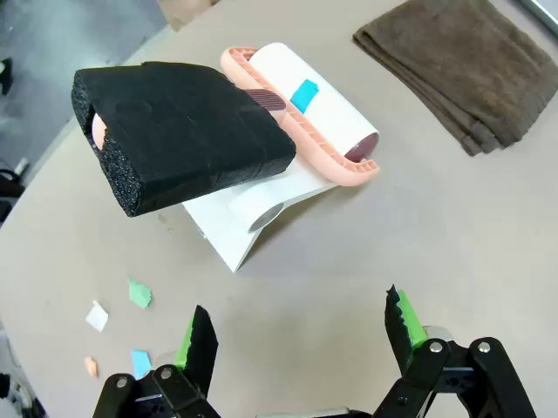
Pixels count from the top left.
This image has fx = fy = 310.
Q1. how far away is the thick black foam handle at (182, 134) from the camera in this shot
[A] 0.112 m
[B] 0.044 m
[C] 0.070 m
A1. A

Q2. Tell me whether the surface at (103, 260) is closer to the camera than the surface at (390, 402).
[A] No
[B] Yes
A2. A

Q3. Along the viewing direction, how far away is the surface at (156, 84)?
[A] 0.030 m
[B] 0.060 m
[C] 0.015 m
[D] 0.121 m
A3. D

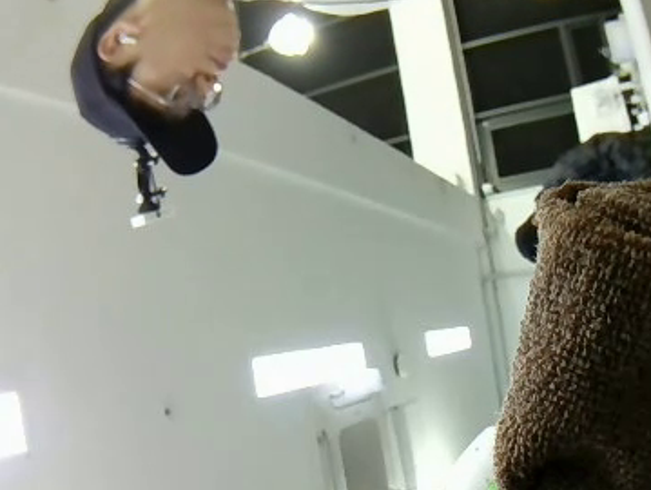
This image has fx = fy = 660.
Q4. how far away is the surface at (93, 253) from the camera in this shot
[A] 2.115 m
[B] 1.079 m
A4. A

Q5. Tell me whether the surface at (19, 343) is closer to the camera than the surface at (436, 153).
[A] Yes
[B] No
A5. A

Q6. Along the viewing direction, how far away is the surface at (207, 425)?
[A] 2.410 m
[B] 1.270 m
A6. A

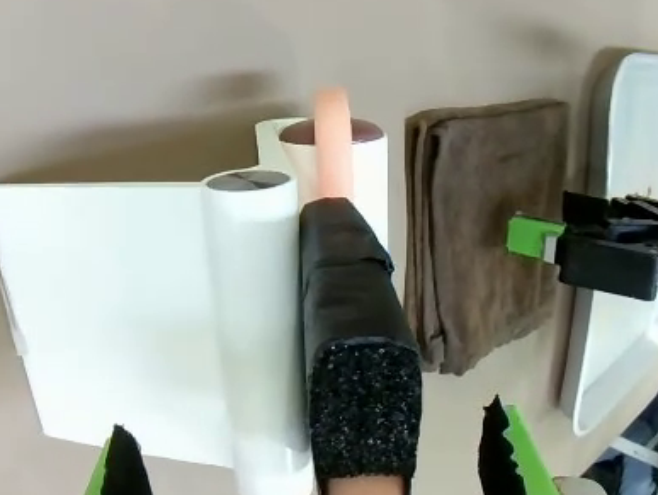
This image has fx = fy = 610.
Q7. how far away is the surface at (570, 267) from the camera in this shot
[A] 0.323 m
[B] 0.479 m
A7. A

Q8. Tell me whether the surface at (650, 138) is closer to the camera than the black handle at (359, 398).
[A] Yes
[B] No
A8. B

Q9. Along the viewing direction, how far away is the surface at (616, 244)?
[A] 1.147 m
[B] 0.600 m
[C] 0.314 m
A9. C

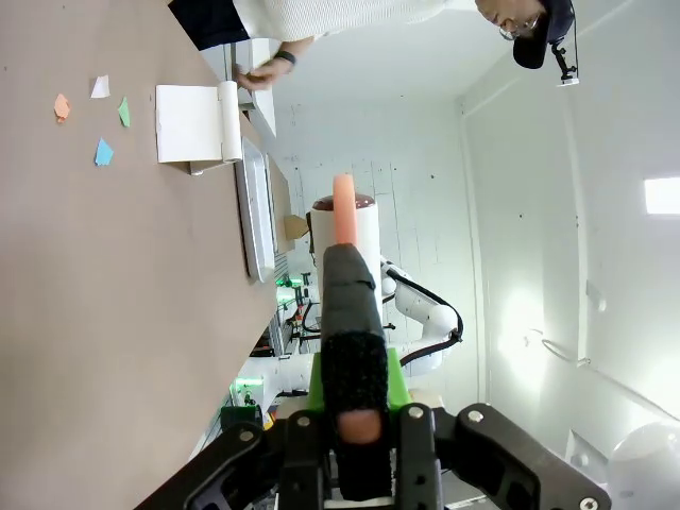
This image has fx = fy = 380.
Q10. how far away is the table at (86, 320) from the camera in this shot
[A] 0.860 m
[B] 0.253 m
[C] 0.467 m
A10. B

Q11. Tell me whether the surface at (517, 340) is closer to the camera than the surface at (411, 237).
[A] Yes
[B] No
A11. A

Q12. Along the viewing direction, how far away is the surface at (375, 61)?
[A] 4.700 m
[B] 2.232 m
[C] 3.239 m
[D] 1.538 m
A12. C

